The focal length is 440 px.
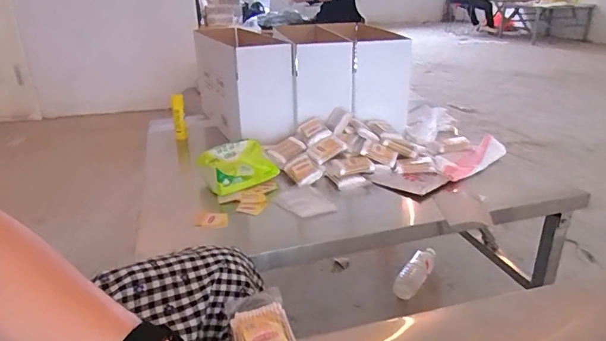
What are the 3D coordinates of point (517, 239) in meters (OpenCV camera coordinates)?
(0.724, 0.232, 1.494)

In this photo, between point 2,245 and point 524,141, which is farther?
point 524,141

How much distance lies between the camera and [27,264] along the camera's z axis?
0.29 metres

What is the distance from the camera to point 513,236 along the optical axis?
1.50 meters

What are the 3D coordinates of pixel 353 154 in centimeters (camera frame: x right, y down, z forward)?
(10.4, -3.2, 90.4)

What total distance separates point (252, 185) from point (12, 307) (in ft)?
1.88

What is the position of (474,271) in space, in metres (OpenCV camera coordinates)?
(0.553, 0.324, 1.422)

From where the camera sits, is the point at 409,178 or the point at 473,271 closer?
the point at 409,178

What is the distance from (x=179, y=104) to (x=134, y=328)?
0.88 m

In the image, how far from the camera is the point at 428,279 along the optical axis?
1348 mm

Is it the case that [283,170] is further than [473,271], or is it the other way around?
[473,271]

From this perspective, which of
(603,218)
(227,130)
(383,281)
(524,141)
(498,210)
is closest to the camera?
(498,210)

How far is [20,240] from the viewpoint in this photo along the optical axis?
30.2 cm

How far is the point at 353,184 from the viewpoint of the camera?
2.763 feet

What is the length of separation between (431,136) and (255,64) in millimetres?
441

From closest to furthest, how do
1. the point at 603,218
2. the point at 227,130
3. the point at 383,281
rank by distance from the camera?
the point at 227,130 → the point at 383,281 → the point at 603,218

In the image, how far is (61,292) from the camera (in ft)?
0.97

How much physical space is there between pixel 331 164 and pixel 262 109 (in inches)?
10.87

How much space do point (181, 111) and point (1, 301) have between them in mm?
880

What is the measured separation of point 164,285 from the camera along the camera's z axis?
502 mm

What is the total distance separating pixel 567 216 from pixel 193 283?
69.1 cm

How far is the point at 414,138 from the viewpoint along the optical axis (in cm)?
104.3

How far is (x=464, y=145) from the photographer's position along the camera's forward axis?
3.196 ft
